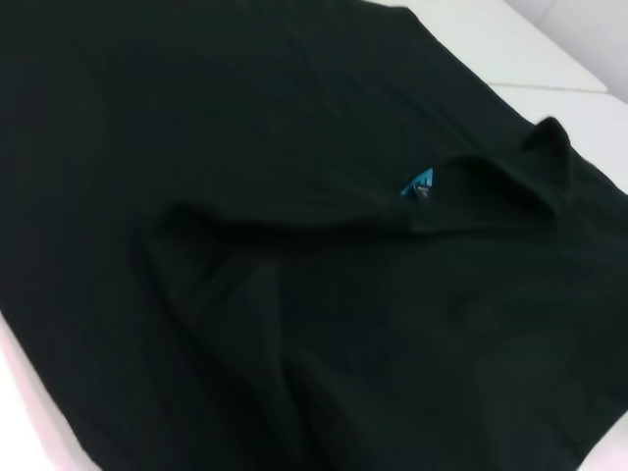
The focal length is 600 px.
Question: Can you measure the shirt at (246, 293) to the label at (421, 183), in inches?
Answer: 7.1 inches

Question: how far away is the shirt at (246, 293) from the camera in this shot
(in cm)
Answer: 24.5 centimeters

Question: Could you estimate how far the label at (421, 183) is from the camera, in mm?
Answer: 386 millimeters

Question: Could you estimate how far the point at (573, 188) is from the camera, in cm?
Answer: 49.7 centimeters

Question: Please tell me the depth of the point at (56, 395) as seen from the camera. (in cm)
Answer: 19.4 centimeters

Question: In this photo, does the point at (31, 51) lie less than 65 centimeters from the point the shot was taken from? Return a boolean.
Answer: true

